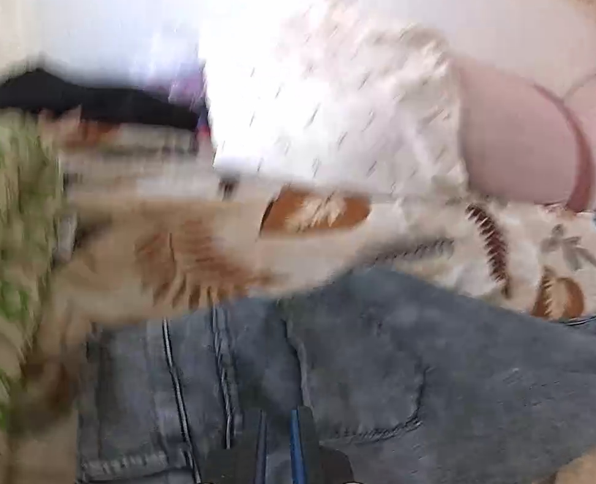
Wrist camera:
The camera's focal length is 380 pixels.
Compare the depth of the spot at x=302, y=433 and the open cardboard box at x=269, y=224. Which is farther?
Not in view.
